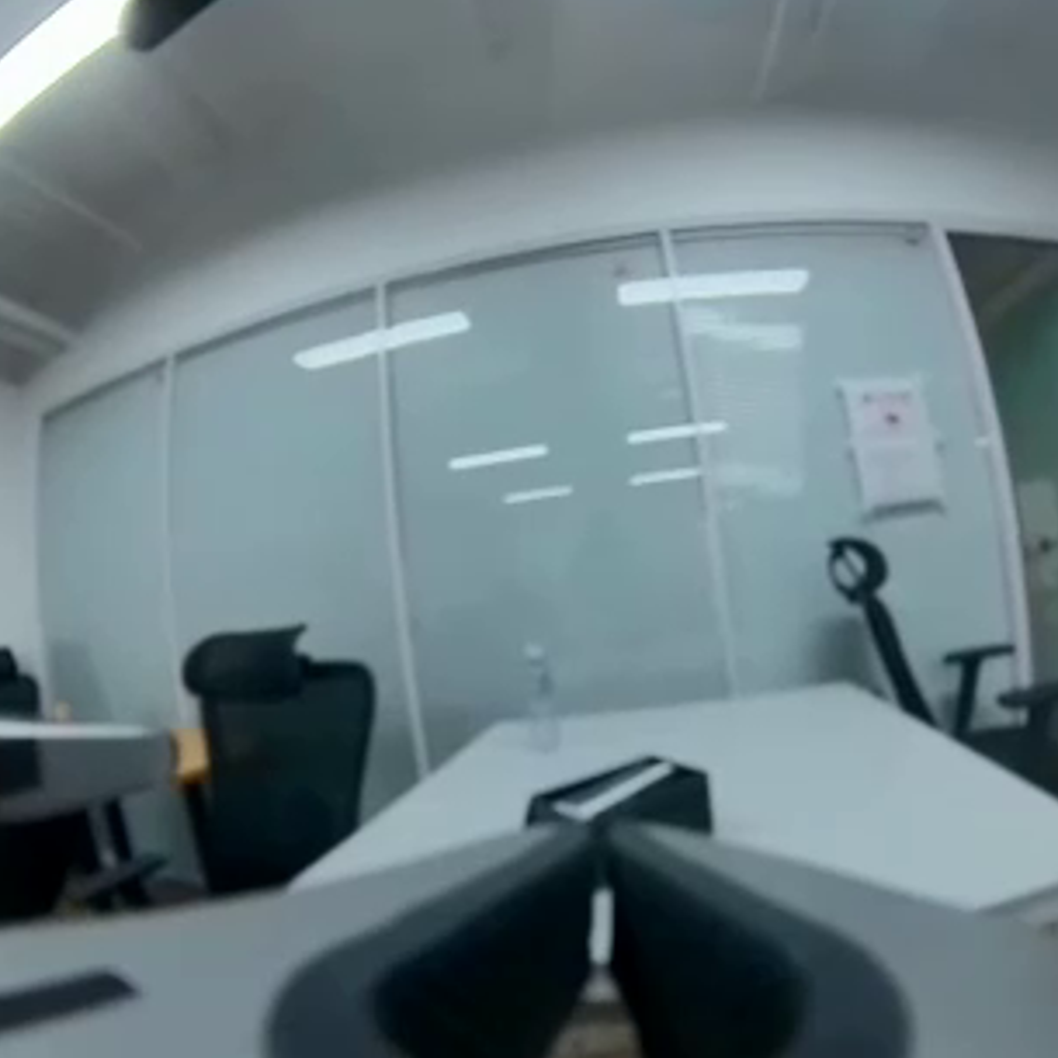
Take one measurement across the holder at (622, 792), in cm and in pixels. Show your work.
True size: about 21.2 cm
Opposite edges: (550, 788), (709, 795)
Size in pixels = sqrt((709 - 550)^2 + (795 - 788)^2) = 159 px
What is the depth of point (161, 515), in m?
1.89
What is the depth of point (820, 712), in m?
1.12
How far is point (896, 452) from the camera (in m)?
1.63
